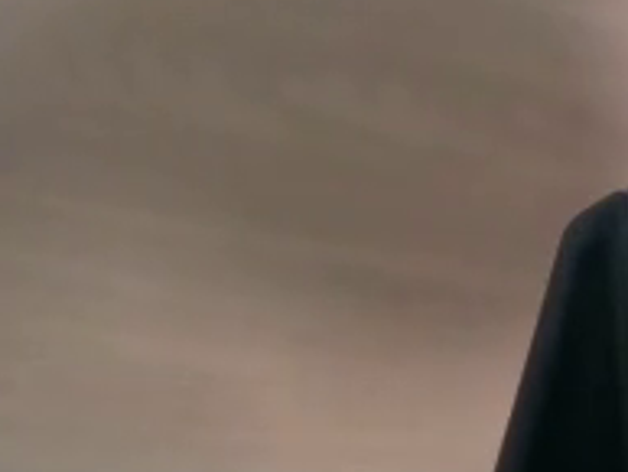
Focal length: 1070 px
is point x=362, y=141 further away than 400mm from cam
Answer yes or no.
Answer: No.
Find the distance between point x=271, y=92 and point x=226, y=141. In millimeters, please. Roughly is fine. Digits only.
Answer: 18
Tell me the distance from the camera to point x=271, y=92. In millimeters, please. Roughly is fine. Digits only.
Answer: 296
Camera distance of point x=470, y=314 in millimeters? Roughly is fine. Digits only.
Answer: 282
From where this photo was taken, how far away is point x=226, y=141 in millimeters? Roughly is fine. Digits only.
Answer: 292
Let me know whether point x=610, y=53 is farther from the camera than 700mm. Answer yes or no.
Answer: No.
